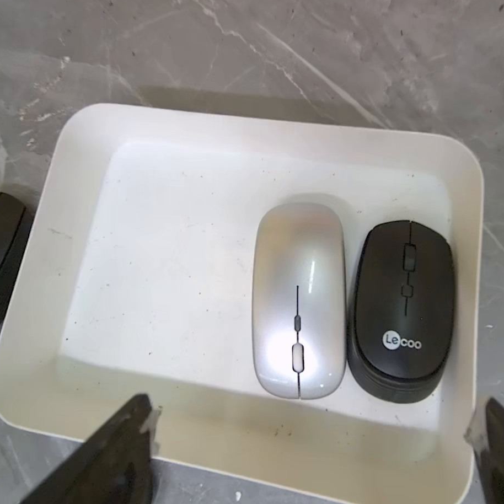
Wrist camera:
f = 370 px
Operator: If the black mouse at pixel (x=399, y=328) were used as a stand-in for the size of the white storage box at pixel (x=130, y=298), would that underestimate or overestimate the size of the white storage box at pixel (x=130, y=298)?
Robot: underestimate
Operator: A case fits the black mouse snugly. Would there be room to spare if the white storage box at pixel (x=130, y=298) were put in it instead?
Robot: no
